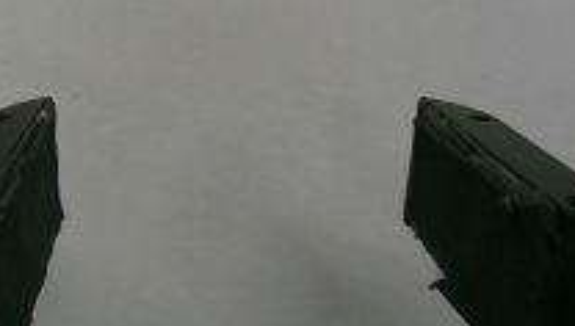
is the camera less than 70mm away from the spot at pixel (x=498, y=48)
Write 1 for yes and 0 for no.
0
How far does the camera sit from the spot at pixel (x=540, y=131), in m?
About 0.157m
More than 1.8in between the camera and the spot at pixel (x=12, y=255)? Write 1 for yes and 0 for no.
1
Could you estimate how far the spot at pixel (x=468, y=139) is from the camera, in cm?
About 8.8cm
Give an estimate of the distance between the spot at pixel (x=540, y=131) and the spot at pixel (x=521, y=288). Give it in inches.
About 3.5in
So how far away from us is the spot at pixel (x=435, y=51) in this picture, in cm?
About 16.4cm
